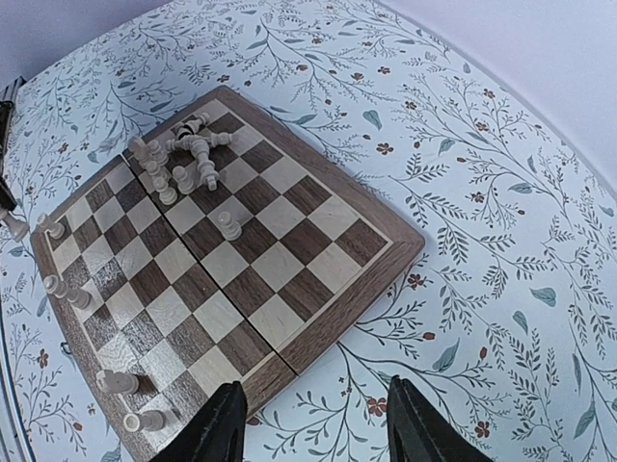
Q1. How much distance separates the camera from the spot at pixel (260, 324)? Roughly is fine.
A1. Around 9in

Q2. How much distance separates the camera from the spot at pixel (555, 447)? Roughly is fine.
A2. Around 7in

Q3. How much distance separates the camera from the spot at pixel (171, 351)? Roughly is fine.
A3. Around 9in

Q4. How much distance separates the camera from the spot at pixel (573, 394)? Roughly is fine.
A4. Around 8in

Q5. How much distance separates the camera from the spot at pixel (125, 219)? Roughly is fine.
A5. Around 11in

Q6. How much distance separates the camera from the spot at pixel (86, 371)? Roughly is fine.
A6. Around 8in

